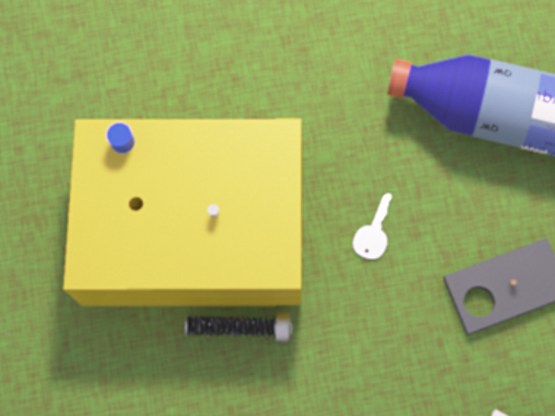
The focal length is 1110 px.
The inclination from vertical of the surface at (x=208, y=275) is 90 deg.
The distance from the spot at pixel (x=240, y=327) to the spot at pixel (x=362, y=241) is 11.9 cm.
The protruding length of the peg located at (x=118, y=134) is 1.8 cm.
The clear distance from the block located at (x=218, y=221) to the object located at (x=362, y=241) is 4.1 cm.
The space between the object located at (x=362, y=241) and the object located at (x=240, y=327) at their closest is 7.2 cm.
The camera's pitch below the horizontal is 75 deg.
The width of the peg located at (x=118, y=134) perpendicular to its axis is 1.8 cm.
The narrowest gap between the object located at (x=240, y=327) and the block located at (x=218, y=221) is 0.7 cm.
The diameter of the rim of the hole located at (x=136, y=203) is 1.1 cm.
